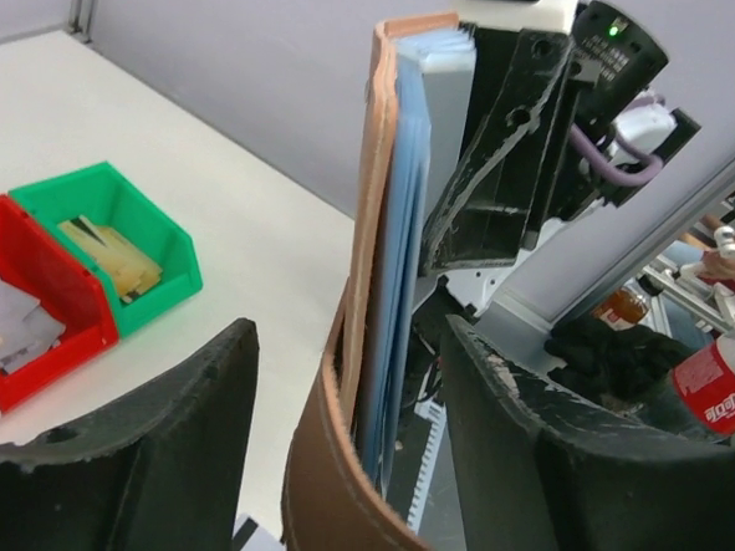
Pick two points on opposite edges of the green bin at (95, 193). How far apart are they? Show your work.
Actual size ≈ 18.2 cm
Edges: (67, 174), (170, 306)
Size in the image = sqrt((170 - 67)^2 + (306 - 174)^2) = 167 px
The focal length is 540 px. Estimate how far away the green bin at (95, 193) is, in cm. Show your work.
Distance = focal length * actual size / size in the image = 540 * 18.2 / 167 = 58.9 cm
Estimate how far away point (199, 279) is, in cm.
62.3
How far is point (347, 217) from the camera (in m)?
0.908
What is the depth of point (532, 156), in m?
0.234
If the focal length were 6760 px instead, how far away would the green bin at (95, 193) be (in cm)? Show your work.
Distance = focal length * actual size / size in the image = 6760 * 18.2 / 167 = 736.7 cm
